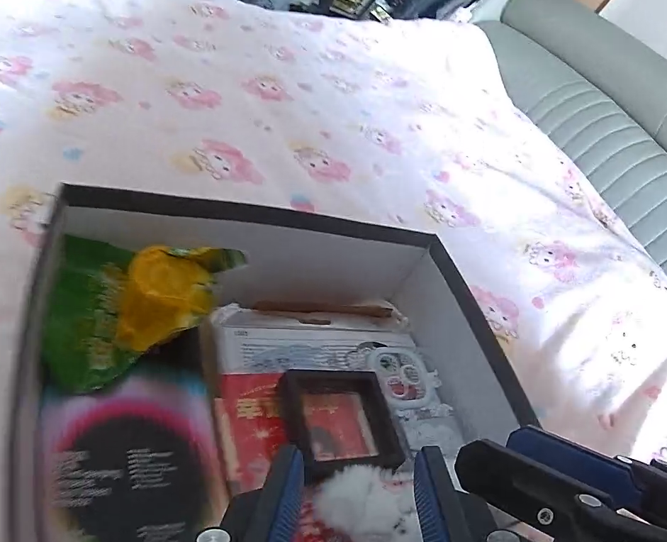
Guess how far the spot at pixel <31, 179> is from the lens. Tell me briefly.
The spot at pixel <31, 179> sits 32.9 cm from the camera.
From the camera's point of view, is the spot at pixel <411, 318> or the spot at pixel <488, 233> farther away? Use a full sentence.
Comparing the spot at pixel <411, 318> and the spot at pixel <488, 233>, the more distant object is the spot at pixel <488, 233>.
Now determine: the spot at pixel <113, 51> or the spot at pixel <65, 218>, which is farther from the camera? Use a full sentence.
In this photo, of the spot at pixel <113, 51> and the spot at pixel <65, 218>, the more distant one is the spot at pixel <113, 51>.
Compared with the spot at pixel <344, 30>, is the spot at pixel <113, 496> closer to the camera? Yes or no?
yes
